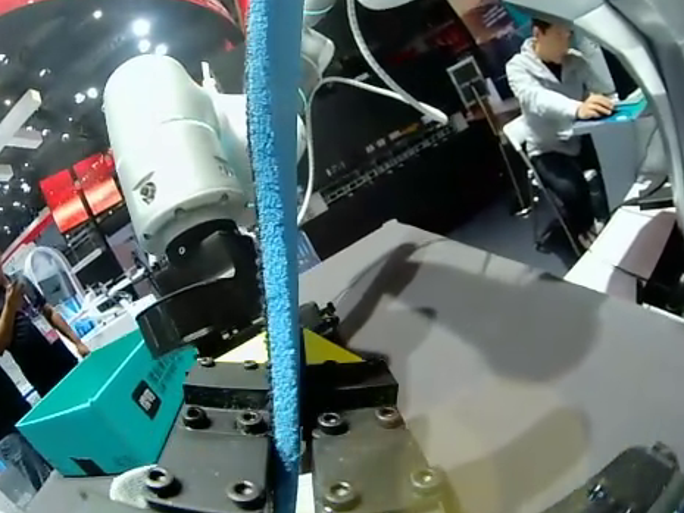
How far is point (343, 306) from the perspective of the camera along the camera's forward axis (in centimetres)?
60.5

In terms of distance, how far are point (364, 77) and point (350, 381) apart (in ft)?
8.728

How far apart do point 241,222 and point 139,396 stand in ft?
1.266

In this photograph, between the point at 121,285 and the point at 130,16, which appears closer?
the point at 130,16

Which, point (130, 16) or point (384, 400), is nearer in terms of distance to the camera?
point (384, 400)

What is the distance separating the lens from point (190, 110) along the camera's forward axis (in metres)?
0.212

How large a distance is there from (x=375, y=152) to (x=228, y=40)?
434.4 cm

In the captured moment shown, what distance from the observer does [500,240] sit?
77.46 inches

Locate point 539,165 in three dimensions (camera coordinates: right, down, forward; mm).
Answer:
(962, -395, 1232)

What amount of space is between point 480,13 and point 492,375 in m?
5.964

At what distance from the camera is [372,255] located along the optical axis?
0.780m

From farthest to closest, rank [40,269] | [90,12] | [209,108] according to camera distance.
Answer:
[40,269] > [90,12] > [209,108]

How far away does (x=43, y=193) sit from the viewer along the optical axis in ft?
13.212

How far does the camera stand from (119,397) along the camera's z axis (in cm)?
34.5

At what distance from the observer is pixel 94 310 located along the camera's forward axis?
394.2 centimetres

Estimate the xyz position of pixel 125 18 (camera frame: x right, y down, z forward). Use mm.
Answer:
(-3059, -3389, 2662)

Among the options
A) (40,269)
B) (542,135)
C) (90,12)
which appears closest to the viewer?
(542,135)

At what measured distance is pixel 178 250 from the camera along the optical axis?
0.199 m

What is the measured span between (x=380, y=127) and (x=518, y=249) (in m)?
1.382

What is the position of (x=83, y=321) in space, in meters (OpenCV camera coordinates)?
(-4.145, 1.238, 3.726)

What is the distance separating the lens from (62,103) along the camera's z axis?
10.640 ft

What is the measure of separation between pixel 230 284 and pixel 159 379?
446mm

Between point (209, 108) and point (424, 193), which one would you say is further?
point (424, 193)
